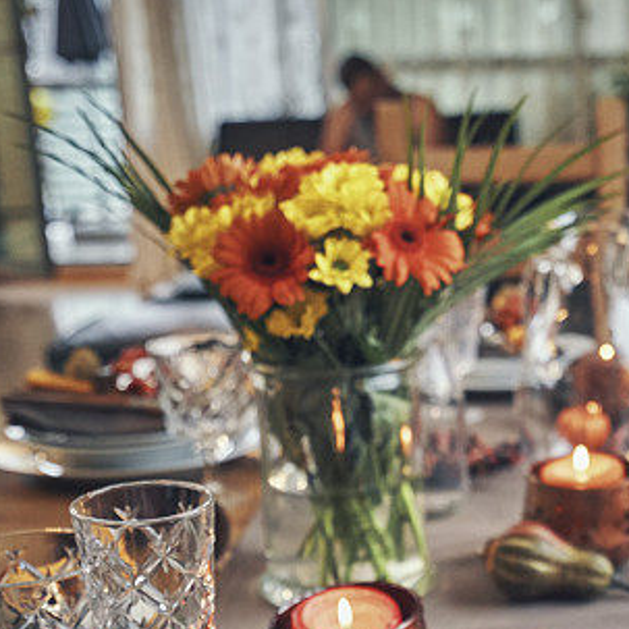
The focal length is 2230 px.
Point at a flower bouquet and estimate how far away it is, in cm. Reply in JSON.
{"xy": [337, 320], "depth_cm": 158.1}
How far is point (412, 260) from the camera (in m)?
1.529
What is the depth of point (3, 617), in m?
1.261
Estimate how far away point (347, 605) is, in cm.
139.5
